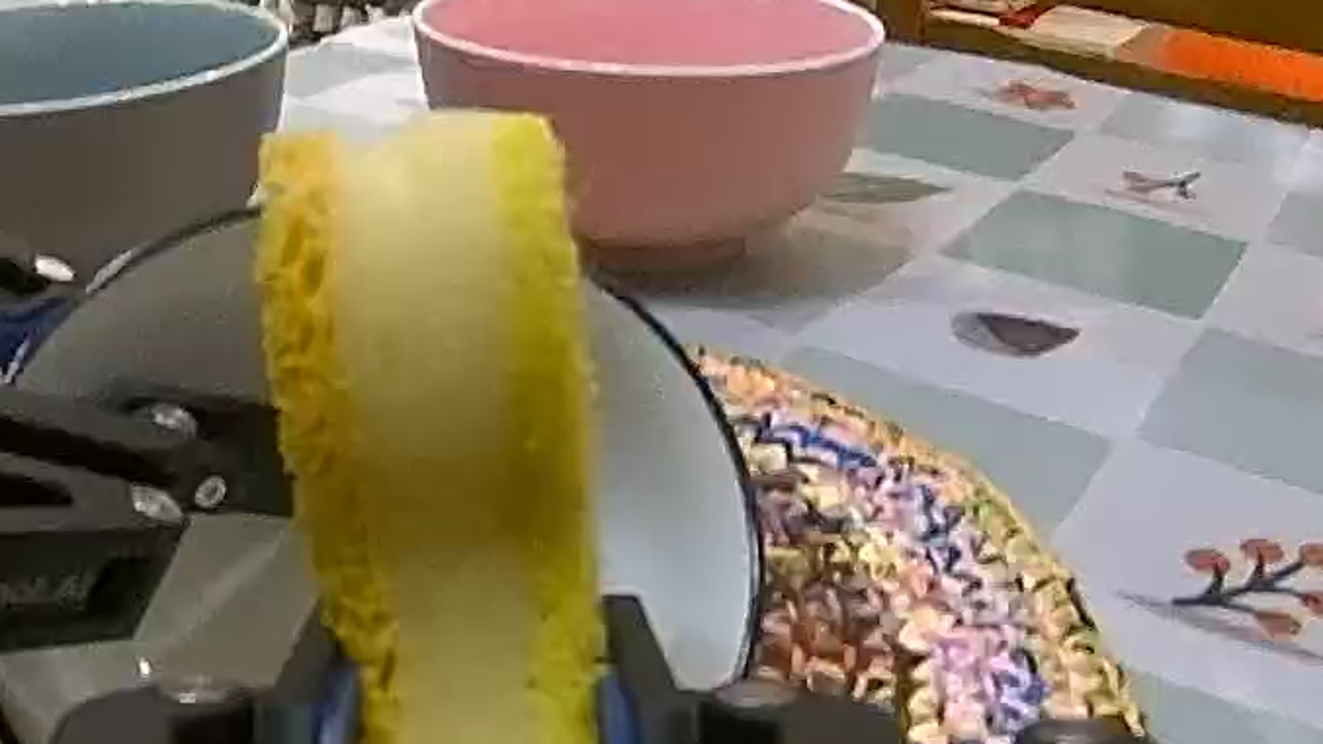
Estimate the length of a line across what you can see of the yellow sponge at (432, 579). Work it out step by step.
Actual span ≈ 2.4 cm
Edge pixels: (319, 588), (594, 567)
Span in pixels = √((594 - 319)² + (588 - 567)²) = 276 px
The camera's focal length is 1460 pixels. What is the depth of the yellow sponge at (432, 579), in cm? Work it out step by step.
Distance = focal length × actual span / span in pixels = 1460 × 2.4 / 276 = 12.7 cm
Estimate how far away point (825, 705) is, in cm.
9.9
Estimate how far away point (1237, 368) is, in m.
0.407
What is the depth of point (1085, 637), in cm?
27.8
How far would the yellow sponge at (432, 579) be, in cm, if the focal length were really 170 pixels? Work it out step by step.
Distance = focal length × actual span / span in pixels = 170 × 2.4 / 276 = 1.5 cm
